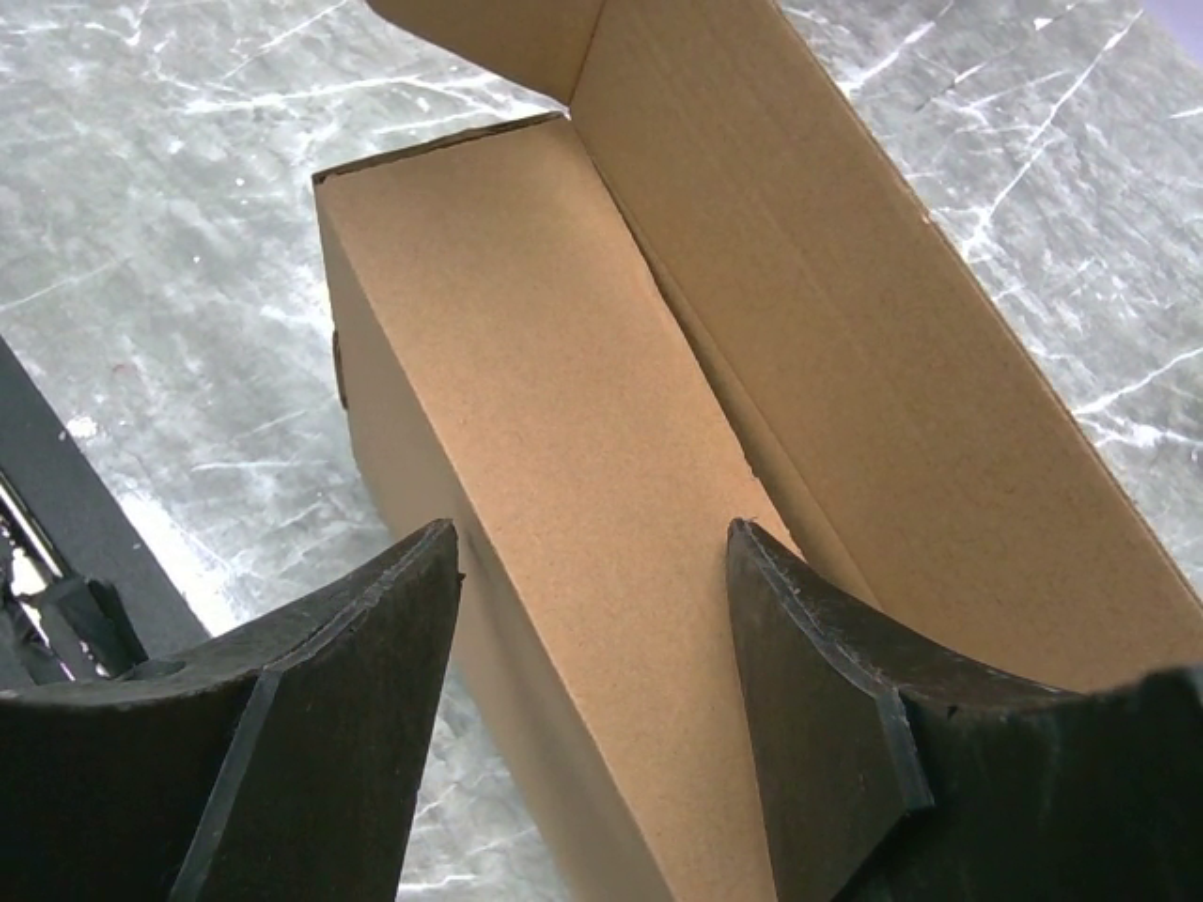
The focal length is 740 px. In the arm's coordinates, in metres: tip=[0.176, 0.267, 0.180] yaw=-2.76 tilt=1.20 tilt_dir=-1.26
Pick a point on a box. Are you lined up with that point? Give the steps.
Box: at (624, 301)
Going straight down, the gripper lands at: (589, 538)
Error right in the image: about 0.006 m
Error up in the image: about 0.052 m
Image right, in the arm's axes = (cos(yaw), sin(yaw)) = (cos(-2.76), sin(-2.76)) = (-0.928, -0.372)
Image up, in the arm's axes = (-sin(yaw), cos(yaw)) = (0.372, -0.928)
Move = error right * image right + error up * image up = 0.006 * (-0.928, -0.372) + 0.052 * (0.372, -0.928) = (0.014, -0.050) m
Goal = tip + move = (0.176, 0.267) + (0.014, -0.050) = (0.190, 0.217) m
Distance to move = sqrt(0.014^2 + (-0.050)^2) = 0.052 m
Lined up (within 0.02 m)? 0.052 >= 0.02, so no
